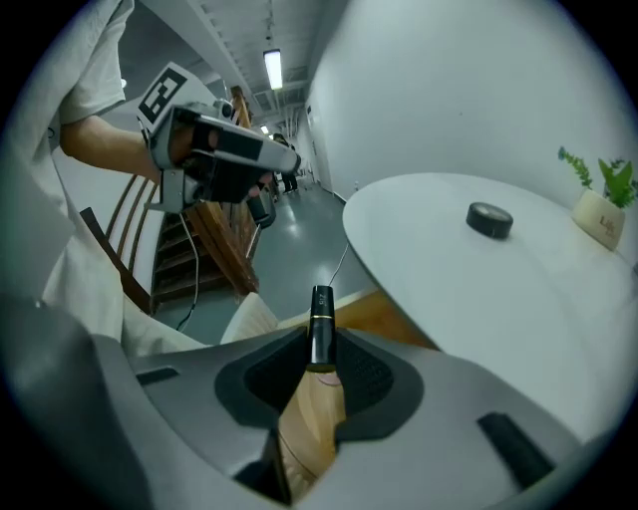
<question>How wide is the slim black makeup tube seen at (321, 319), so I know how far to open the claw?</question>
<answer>20 millimetres</answer>
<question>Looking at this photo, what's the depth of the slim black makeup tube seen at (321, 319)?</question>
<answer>110 millimetres</answer>
